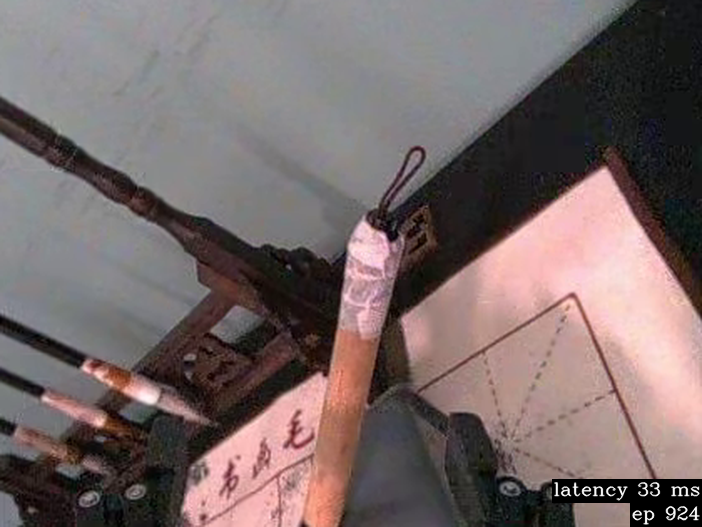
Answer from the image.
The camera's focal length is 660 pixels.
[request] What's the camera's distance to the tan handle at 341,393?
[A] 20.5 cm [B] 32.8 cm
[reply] [A] 20.5 cm
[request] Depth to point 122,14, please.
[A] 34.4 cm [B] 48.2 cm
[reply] [A] 34.4 cm
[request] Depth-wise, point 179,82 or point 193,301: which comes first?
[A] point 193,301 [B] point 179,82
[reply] [B] point 179,82
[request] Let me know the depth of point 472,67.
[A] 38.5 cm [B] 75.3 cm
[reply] [A] 38.5 cm
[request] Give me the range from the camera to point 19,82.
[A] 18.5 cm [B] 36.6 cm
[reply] [B] 36.6 cm
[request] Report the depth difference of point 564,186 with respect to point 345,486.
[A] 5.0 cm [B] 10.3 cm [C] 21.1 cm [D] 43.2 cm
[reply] [B] 10.3 cm
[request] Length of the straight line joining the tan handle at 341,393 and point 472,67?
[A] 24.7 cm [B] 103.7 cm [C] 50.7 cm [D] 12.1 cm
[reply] [A] 24.7 cm
